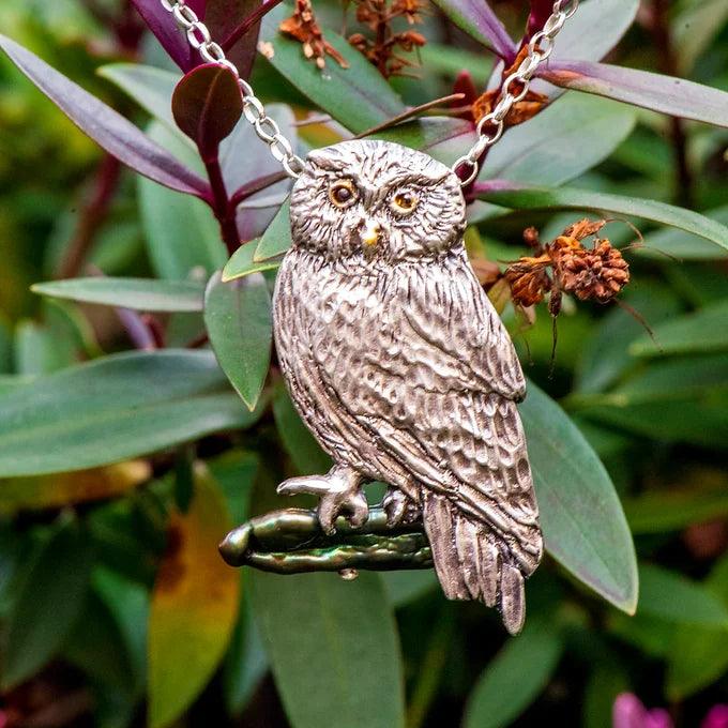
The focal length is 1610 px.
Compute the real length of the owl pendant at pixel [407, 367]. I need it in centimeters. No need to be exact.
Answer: 5 cm
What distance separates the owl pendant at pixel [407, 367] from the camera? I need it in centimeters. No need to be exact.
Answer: 16 cm
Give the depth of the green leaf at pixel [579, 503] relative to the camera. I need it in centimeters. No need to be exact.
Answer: 17 cm
